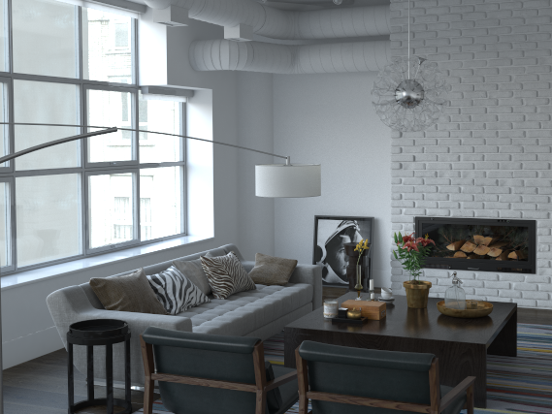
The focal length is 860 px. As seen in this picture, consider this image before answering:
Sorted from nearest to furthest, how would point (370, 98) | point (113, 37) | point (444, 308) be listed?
point (444, 308)
point (370, 98)
point (113, 37)

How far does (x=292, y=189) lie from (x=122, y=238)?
35.5 m

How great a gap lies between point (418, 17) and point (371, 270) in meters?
2.73

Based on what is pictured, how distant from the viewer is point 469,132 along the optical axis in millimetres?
8324

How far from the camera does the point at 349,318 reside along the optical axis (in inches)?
228

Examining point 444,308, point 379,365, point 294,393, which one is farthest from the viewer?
point 444,308

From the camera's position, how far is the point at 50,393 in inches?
222

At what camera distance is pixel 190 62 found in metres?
8.59

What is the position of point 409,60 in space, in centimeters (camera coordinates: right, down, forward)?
(97, -106, 618)

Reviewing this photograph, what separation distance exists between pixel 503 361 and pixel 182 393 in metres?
2.86

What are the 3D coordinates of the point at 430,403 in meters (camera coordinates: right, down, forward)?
(0.69, 0.88, 3.88)

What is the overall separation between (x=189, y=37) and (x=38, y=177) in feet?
56.3

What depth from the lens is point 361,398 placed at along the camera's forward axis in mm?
3956

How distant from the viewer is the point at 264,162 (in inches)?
382

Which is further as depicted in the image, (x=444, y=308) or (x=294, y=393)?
(x=444, y=308)

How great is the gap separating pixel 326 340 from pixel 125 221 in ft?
118

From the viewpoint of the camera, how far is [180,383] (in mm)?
4377

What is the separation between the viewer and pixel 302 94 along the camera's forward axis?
31.5ft

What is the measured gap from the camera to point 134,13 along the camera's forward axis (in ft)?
26.8

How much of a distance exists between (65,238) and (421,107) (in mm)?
21021

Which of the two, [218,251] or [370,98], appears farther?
[370,98]

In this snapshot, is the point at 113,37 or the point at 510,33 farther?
the point at 113,37

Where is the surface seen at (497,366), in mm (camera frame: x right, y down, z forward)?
(1562, 1128, 6139)
